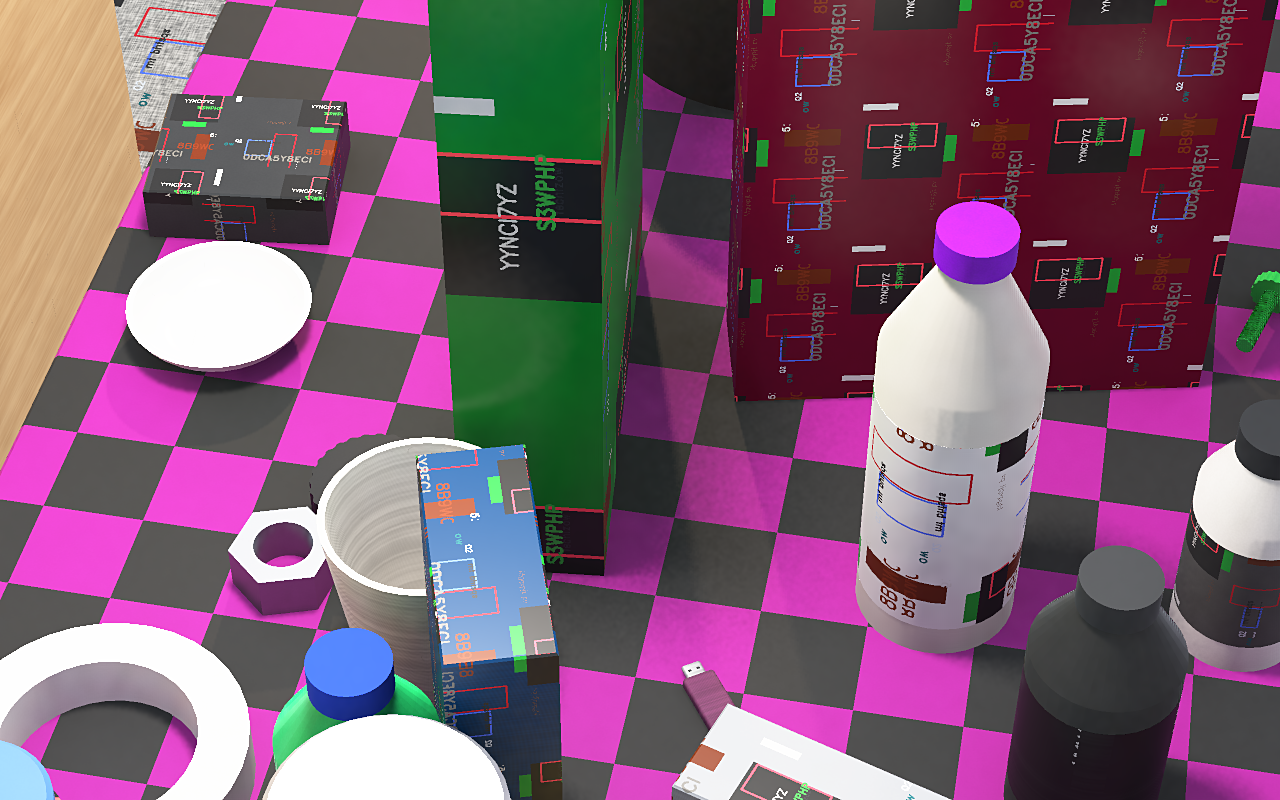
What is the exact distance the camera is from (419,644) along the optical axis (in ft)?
3.448

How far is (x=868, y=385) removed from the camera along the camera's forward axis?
47.64 inches

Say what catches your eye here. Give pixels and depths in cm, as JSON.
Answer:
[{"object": "nut", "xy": [271, 544], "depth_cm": 114.3}, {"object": "box", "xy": [492, 613], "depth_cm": 90.3}]

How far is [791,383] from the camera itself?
1.207m

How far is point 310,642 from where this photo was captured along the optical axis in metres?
1.118

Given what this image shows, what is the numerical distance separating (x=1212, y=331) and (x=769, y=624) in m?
0.266

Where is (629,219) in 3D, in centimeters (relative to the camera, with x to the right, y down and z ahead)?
(-0.4, -7.6, 117.4)

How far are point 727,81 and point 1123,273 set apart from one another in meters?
0.255

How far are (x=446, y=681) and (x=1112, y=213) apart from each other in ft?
1.300

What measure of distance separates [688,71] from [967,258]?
387 millimetres

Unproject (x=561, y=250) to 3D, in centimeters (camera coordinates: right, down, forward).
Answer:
(-2.9, -5.4, 101.6)

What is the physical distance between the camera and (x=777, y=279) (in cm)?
116.3

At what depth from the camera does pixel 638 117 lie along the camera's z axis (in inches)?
47.09

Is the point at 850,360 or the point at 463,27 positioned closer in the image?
the point at 463,27

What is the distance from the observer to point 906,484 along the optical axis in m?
1.055

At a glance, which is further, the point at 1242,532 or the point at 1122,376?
the point at 1122,376

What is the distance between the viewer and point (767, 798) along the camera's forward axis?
3.134 ft

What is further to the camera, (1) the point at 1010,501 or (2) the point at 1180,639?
(1) the point at 1010,501
